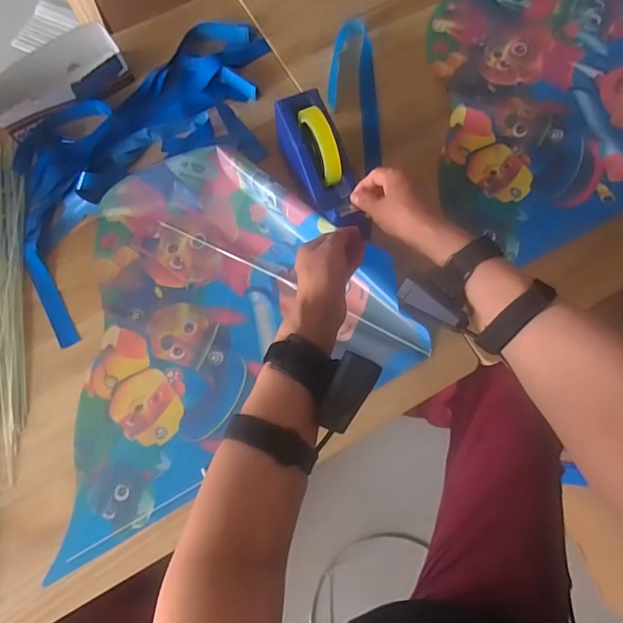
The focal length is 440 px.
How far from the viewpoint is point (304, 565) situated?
3.293 feet

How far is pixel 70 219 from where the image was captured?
67.2 cm

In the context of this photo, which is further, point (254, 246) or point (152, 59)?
point (152, 59)

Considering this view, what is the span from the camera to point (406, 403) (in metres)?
0.61

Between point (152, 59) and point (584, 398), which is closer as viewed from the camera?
point (584, 398)

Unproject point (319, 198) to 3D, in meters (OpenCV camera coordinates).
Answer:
(0.012, -0.152, 0.596)

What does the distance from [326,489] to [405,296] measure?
2.514 feet

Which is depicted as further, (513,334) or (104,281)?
(104,281)

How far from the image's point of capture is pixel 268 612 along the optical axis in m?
0.29

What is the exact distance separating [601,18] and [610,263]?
0.46 meters

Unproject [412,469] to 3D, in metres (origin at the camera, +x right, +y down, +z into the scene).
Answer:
(0.240, 0.374, 1.036)

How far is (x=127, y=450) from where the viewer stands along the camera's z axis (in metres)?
0.58

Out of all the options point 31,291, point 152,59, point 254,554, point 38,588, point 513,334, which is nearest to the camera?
point 254,554

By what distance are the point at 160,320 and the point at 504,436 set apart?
1.642 ft

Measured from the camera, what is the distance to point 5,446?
58.3 centimetres

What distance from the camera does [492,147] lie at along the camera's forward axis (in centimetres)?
69.9

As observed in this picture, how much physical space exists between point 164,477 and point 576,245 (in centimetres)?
68.4

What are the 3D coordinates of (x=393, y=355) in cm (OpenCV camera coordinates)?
(11.6, 6.2, 61.7)

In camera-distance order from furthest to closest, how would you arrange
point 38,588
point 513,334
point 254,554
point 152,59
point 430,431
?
1. point 430,431
2. point 152,59
3. point 38,588
4. point 513,334
5. point 254,554

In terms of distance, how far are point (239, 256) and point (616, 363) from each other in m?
0.48

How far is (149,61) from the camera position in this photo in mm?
760

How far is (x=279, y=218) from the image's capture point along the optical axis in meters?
0.64

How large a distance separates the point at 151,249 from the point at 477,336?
482 mm
